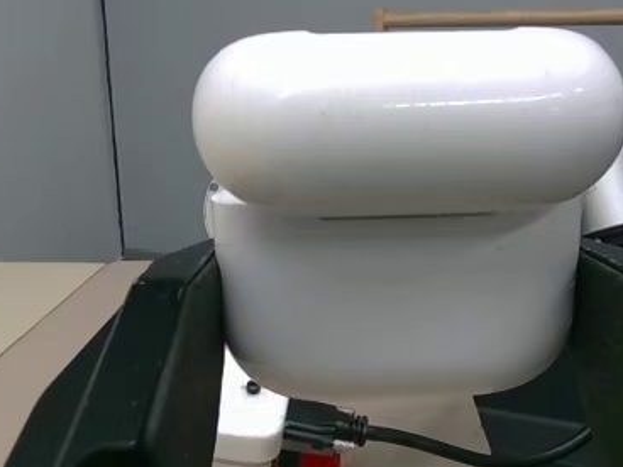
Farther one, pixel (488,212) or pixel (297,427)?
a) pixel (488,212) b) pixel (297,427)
b
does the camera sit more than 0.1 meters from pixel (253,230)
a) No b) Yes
a
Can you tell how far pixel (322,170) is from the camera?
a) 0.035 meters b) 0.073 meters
b
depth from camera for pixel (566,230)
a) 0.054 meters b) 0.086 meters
b
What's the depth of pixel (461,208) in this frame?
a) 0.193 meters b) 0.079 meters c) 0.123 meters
b
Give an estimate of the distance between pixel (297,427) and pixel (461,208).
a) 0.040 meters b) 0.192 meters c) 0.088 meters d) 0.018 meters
b
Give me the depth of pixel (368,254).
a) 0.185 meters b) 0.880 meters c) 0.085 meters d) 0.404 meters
c
